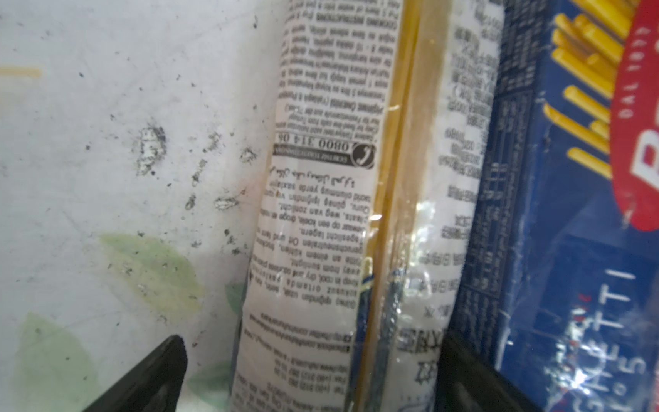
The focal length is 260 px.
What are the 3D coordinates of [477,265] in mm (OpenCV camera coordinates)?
(51, 19, 94)

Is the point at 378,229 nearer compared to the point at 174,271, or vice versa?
the point at 378,229

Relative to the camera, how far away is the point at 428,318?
0.082 meters

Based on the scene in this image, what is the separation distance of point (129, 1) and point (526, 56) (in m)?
0.143

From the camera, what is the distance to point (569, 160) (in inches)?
3.37

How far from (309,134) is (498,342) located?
0.088 metres

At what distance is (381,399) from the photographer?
80 millimetres

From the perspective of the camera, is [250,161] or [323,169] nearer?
[323,169]

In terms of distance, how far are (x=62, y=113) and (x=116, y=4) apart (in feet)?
0.142

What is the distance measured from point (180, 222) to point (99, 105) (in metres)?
0.051

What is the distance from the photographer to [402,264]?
0.079 metres

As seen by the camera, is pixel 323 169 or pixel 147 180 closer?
pixel 323 169

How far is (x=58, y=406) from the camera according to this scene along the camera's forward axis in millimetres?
95

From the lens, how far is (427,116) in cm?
7.8

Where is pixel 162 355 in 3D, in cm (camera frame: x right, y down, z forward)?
(-5.2, 4.4, 7.8)

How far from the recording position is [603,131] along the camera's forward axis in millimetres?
84

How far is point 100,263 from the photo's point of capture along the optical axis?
9.5cm
